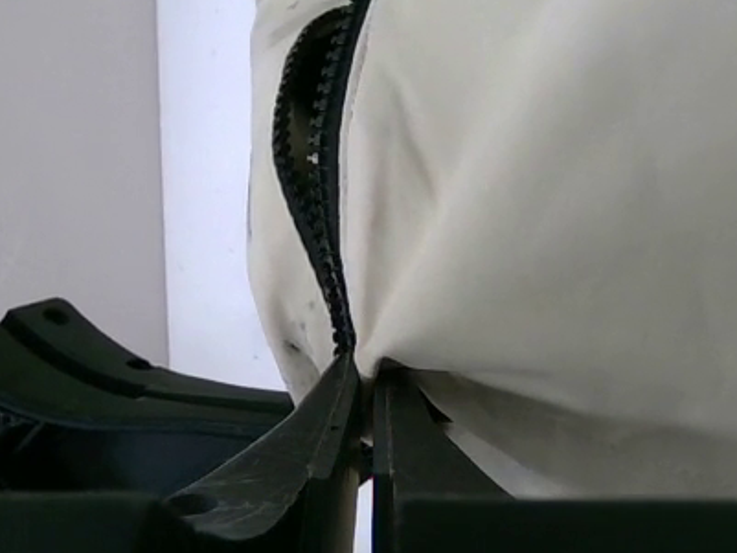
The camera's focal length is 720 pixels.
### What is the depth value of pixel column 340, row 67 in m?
roughly 0.143 meters

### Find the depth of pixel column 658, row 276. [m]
roughly 0.121 meters

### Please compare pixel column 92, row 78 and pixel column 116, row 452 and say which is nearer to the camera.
pixel column 116, row 452

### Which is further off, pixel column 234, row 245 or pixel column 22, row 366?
pixel column 234, row 245

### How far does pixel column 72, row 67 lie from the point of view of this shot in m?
roughly 0.710 meters

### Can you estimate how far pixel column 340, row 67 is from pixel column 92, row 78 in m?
roughly 0.652 meters

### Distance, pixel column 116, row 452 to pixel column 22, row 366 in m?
roughly 0.036 meters

